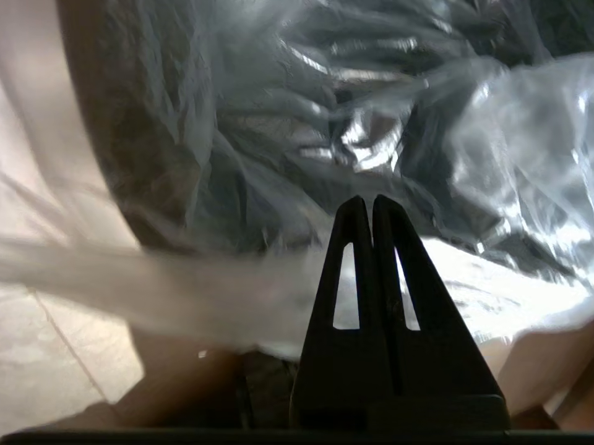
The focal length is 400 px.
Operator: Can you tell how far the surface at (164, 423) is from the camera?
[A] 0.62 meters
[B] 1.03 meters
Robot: [A] 0.62 meters
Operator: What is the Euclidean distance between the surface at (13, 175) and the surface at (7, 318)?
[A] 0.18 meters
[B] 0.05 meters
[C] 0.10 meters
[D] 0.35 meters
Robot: [A] 0.18 meters
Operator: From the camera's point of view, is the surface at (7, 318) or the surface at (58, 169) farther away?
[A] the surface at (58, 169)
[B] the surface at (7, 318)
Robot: [B] the surface at (7, 318)
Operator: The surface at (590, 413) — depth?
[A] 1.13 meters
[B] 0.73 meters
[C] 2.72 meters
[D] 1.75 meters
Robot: [A] 1.13 meters
